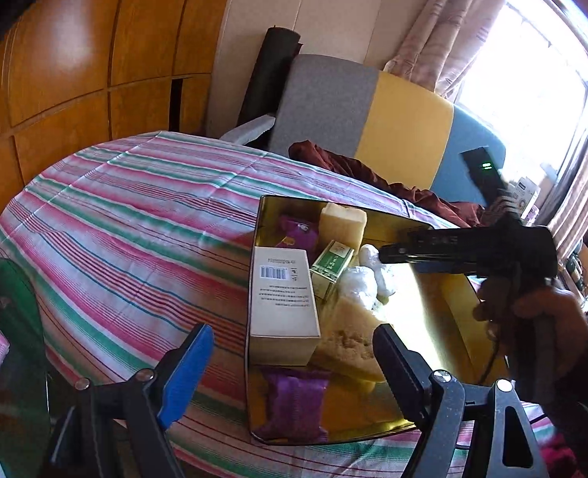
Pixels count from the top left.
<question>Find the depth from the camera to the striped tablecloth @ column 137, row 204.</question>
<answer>32.9 centimeters</answer>
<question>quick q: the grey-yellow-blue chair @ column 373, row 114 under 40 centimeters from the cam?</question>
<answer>No</answer>
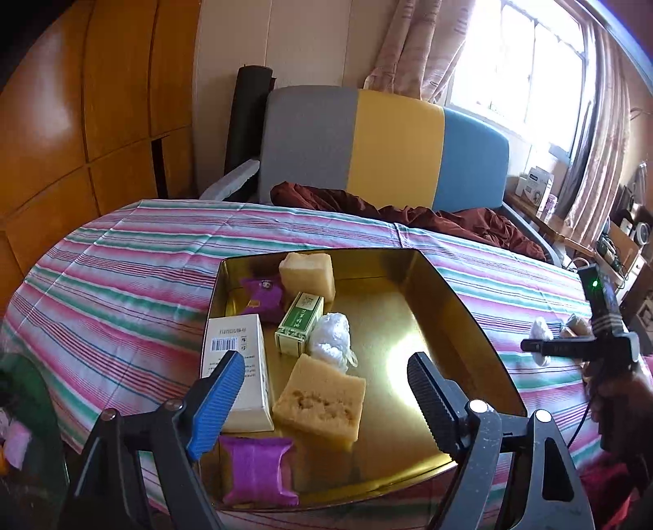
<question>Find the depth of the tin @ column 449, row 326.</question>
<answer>28.7 centimeters</answer>
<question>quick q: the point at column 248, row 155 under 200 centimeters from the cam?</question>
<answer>Yes</answer>
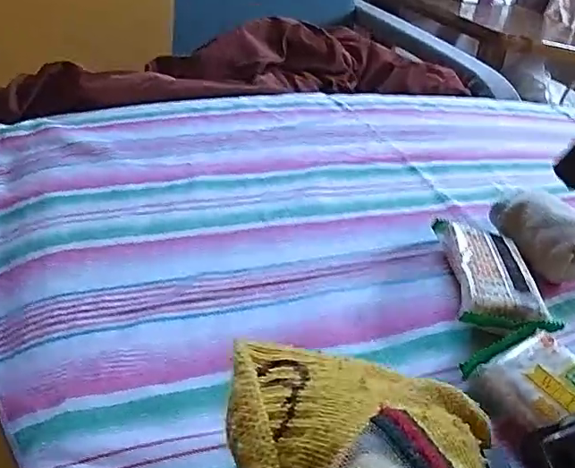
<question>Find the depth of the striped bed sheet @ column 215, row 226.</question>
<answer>34.2 centimeters</answer>
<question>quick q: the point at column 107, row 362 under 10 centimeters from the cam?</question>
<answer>No</answer>
